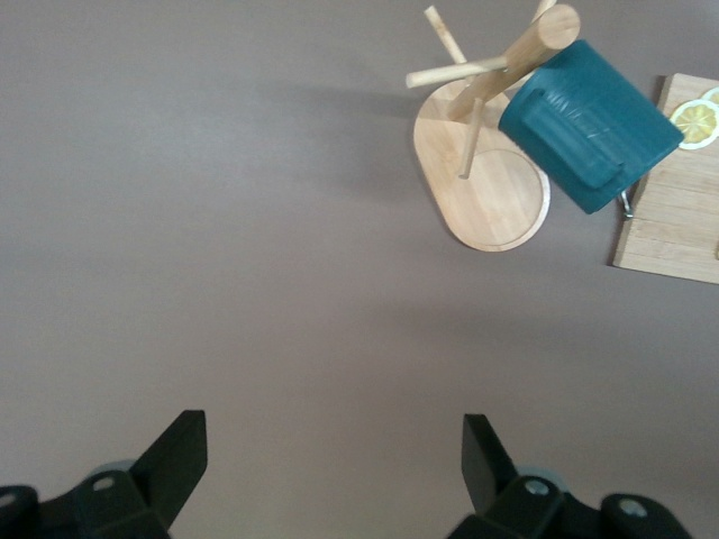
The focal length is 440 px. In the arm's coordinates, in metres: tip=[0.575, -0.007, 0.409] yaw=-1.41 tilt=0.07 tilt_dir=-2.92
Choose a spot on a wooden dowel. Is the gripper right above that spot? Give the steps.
Wooden dowel: pixel (445, 73)
Spot straight below the gripper: (353, 273)
Gap right in the image ≈ 0.070 m
Gap up in the image ≈ 0.175 m
Image right, in the arm's axes = (cos(yaw), sin(yaw)) = (cos(-1.41), sin(-1.41)) = (0.160, -0.987)
Image up, in the arm's axes = (-sin(yaw), cos(yaw)) = (0.987, 0.160)
Move = gap right × image right + gap up × image up = 0.070 × (0.160, -0.987) + 0.175 × (0.987, 0.160) = (0.184, -0.041) m
New position = tip + move = (0.575, -0.007) + (0.184, -0.041) = (0.759, -0.048) m
Length of the move = √(0.184² + (-0.041)²) = 0.189 m
Lined up (within 0.02 m)? 0.189 ≥ 0.02, so no
